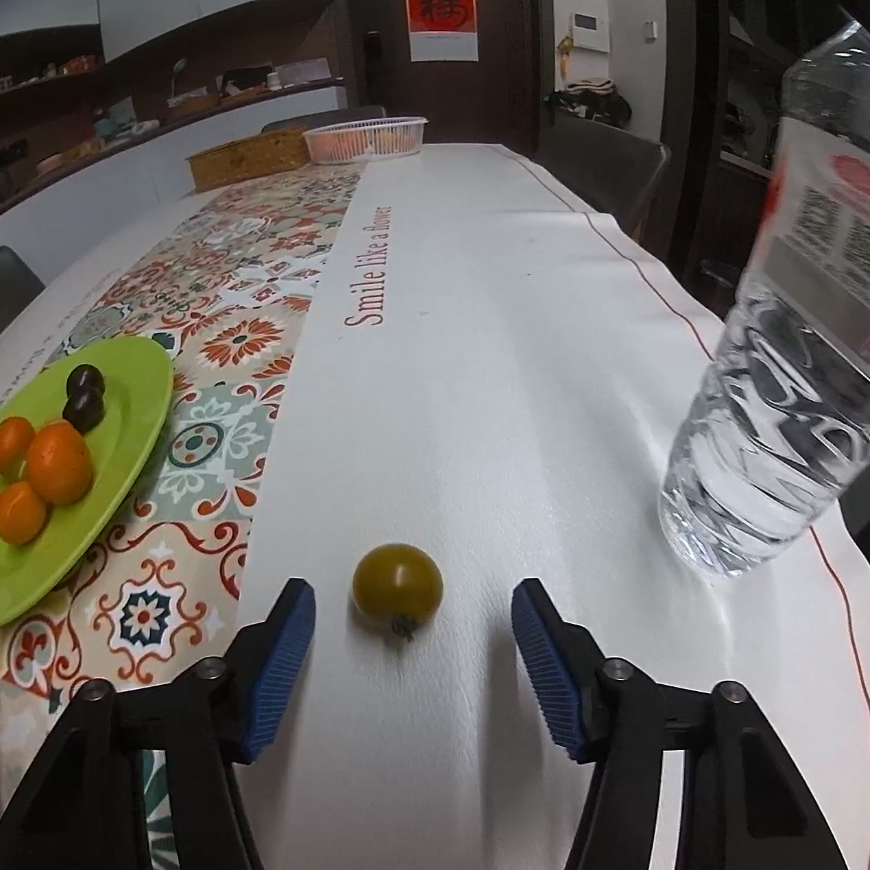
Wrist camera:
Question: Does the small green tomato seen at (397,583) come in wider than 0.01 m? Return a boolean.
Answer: True

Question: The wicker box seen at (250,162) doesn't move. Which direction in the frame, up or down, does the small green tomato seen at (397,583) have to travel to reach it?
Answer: Up.

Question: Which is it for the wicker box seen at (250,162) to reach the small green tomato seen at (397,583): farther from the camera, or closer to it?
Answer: Closer.

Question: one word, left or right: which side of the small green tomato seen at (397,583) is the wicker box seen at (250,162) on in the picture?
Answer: Left.

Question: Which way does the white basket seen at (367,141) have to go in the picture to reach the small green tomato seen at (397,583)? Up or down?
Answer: Down.

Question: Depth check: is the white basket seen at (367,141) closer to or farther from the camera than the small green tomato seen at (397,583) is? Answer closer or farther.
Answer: Farther.

